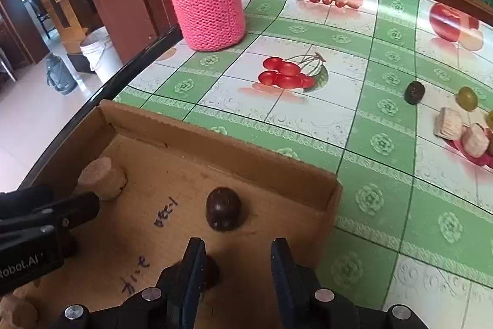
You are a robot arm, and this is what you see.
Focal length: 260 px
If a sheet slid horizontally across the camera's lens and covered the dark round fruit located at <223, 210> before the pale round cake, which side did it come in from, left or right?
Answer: right
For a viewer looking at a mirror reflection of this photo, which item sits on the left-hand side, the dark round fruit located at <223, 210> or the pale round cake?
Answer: the dark round fruit
